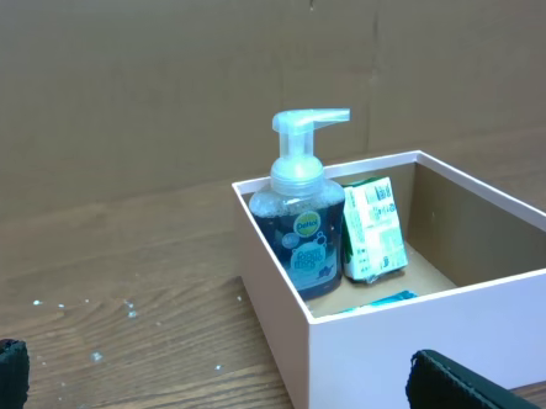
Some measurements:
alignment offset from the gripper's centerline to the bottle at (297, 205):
Right: 6.4 cm / down: 5.4 cm.
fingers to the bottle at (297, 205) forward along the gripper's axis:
21.9 cm.
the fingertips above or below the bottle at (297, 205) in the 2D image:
Below.
